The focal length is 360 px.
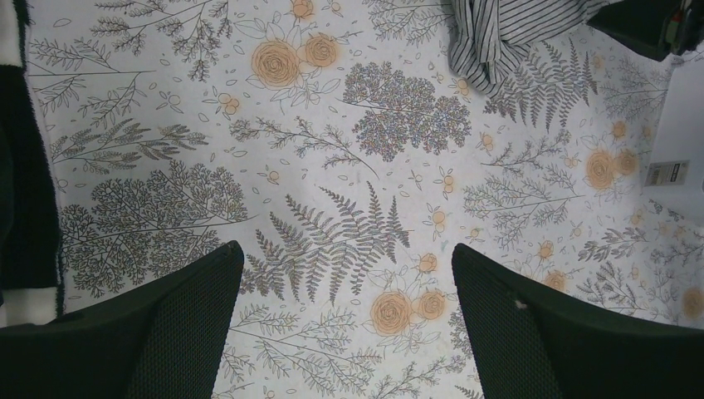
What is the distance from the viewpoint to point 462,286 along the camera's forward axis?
0.138 meters

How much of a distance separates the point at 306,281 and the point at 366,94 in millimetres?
171

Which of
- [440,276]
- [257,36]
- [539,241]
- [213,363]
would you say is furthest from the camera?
[539,241]

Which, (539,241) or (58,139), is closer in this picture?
(58,139)

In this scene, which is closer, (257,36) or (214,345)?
(214,345)

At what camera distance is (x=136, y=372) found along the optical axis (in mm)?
76

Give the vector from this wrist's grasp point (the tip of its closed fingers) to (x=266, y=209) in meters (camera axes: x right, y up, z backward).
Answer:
(-0.069, 0.013, -0.142)

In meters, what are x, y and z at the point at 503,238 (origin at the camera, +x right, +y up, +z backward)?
(0.151, -0.035, -0.358)

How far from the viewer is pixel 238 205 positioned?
0.285 metres

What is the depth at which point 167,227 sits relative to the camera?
269 millimetres

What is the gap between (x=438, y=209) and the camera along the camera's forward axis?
1.106 ft

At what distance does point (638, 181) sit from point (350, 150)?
0.353 meters

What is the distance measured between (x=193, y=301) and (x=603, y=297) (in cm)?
44.6

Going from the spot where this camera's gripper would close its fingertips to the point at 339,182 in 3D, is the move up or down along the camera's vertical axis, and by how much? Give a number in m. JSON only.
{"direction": "up", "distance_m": 0.037}

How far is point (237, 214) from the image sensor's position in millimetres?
284

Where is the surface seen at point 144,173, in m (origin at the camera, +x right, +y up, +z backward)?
(-0.157, 0.023, -0.265)

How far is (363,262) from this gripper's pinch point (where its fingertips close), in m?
0.169

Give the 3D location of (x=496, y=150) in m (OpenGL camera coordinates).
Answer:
(0.143, 0.053, -0.357)

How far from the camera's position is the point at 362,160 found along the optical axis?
31.6cm

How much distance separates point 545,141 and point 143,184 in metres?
0.381

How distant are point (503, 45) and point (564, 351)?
1.132 ft

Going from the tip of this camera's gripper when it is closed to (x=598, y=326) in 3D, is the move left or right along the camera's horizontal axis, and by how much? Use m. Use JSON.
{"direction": "right", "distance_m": 0.047}

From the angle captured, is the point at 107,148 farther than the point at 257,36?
No

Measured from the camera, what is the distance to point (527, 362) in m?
0.086

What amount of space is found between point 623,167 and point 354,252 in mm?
337

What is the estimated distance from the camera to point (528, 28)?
35.3 centimetres

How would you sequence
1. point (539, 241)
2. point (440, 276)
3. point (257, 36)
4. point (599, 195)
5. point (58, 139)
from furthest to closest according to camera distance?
point (599, 195) → point (539, 241) → point (440, 276) → point (257, 36) → point (58, 139)
